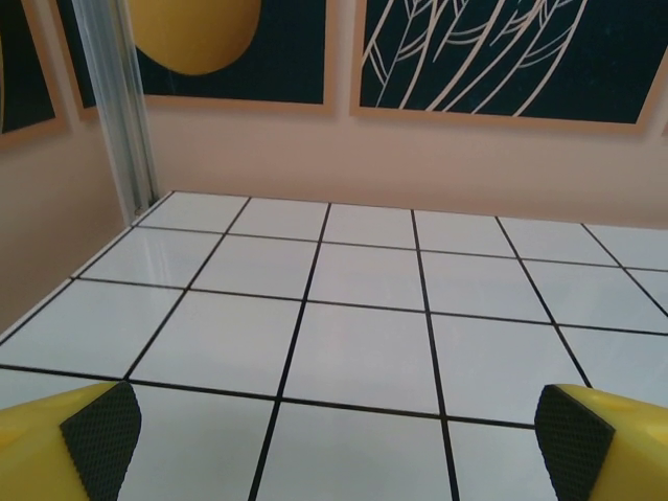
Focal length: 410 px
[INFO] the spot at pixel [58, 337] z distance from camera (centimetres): 29.2
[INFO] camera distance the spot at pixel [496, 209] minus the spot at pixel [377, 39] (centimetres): 7.6
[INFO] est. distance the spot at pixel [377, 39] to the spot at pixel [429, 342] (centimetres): 32.3
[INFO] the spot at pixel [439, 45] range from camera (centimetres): 43.6
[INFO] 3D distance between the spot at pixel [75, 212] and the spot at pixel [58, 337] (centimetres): 17.6
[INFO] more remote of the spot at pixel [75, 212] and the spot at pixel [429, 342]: spot at pixel [75, 212]
